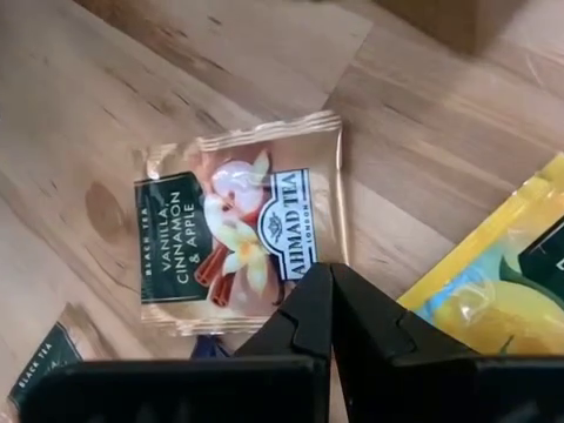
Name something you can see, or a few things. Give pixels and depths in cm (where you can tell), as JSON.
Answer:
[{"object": "vanilla-cinnamon sachet", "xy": [263, 314]}, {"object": "yellow lemon-lime sachet", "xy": [551, 282], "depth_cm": 8.7}]

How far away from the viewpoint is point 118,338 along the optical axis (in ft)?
0.49

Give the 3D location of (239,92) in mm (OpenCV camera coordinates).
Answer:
(-15, -42, 135)

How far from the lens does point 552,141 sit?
92mm

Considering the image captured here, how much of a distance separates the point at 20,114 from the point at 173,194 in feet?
0.35

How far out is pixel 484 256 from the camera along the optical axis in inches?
3.69

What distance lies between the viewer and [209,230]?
134mm

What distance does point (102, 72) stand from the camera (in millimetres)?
167

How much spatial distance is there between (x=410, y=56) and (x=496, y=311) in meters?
0.07

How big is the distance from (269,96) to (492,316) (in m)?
0.09

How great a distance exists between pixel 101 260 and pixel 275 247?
0.08 meters

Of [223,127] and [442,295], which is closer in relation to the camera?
[442,295]

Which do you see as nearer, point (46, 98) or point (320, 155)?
point (320, 155)

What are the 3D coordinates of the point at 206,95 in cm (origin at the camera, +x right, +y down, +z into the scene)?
(-2.8, -4.3, 14.1)

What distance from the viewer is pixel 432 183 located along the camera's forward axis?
0.10 metres

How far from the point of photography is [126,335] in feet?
0.49

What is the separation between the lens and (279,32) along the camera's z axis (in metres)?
0.13
